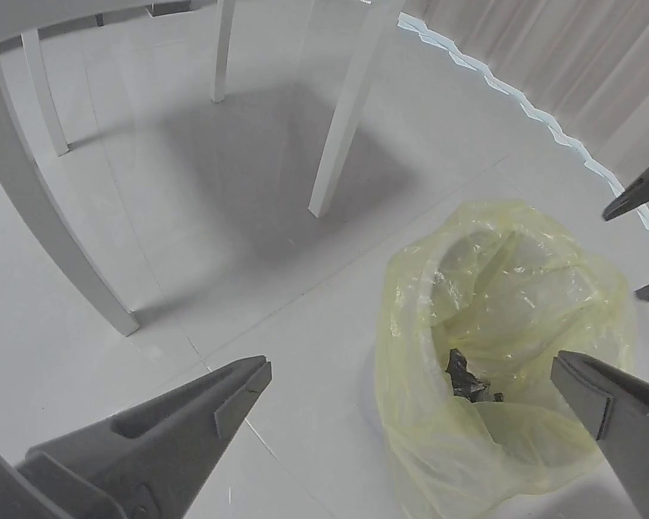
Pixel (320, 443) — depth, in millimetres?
361 mm.

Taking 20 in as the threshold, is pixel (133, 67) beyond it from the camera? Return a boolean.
True

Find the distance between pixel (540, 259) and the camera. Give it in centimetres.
29.2 cm.

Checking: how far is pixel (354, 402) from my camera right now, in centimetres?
39.2 cm.

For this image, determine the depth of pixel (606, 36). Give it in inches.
26.1 in.

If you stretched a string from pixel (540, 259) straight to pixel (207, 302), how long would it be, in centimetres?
42.1 cm.

